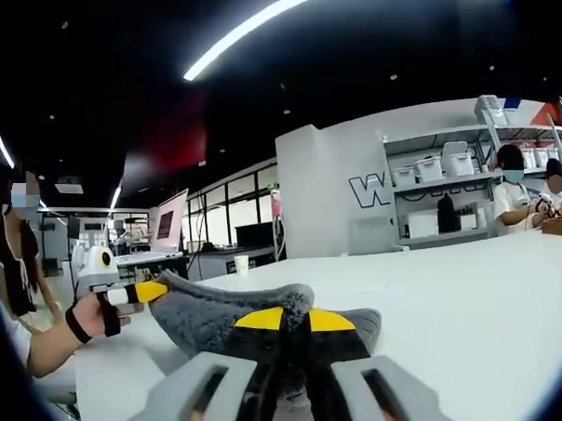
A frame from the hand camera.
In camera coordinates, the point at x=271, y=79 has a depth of 2.0 m.
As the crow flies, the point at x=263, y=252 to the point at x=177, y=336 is 2.7 m.
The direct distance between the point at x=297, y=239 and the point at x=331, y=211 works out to 0.7 m.
